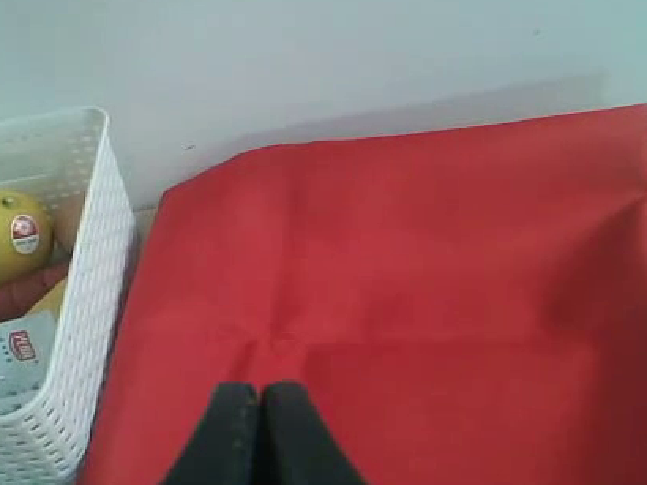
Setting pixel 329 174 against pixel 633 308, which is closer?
pixel 633 308

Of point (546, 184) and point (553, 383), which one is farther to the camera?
point (546, 184)

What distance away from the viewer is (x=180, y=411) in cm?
36.6

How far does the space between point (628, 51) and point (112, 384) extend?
0.332 meters

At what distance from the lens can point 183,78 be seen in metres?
0.440

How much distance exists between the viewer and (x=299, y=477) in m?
0.088

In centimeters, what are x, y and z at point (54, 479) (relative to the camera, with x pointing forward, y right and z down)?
(34.6, -12.1, 10.7)

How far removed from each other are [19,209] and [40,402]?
167mm

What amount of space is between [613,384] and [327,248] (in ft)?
0.501

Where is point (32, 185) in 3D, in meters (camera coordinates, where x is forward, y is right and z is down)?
(0.476, -0.183, -0.036)

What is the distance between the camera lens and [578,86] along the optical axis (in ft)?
1.523

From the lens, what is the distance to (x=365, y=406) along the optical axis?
1.209 feet

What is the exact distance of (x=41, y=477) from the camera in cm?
34.3

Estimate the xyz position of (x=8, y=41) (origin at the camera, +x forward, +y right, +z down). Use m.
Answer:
(0.415, -0.173, -0.110)

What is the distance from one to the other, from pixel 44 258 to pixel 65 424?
144mm

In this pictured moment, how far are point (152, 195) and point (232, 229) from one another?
0.303 feet

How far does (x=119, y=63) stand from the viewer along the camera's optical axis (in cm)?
43.0

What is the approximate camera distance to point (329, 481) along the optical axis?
0.088 m

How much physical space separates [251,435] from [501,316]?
1.012 ft

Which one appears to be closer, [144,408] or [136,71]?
[144,408]

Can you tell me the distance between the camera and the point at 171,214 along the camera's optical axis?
0.456 metres
